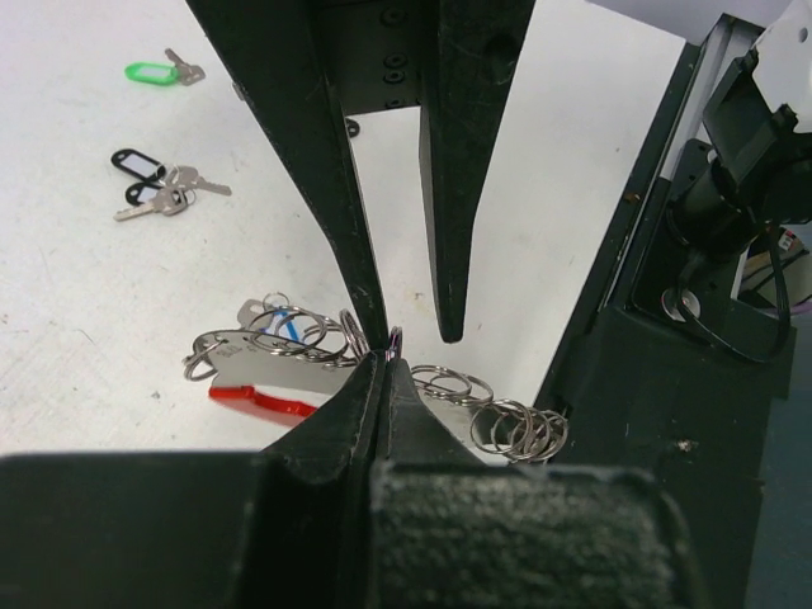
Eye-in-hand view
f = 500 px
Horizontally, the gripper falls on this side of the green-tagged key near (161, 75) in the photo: right
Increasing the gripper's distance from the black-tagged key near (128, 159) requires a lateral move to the right.
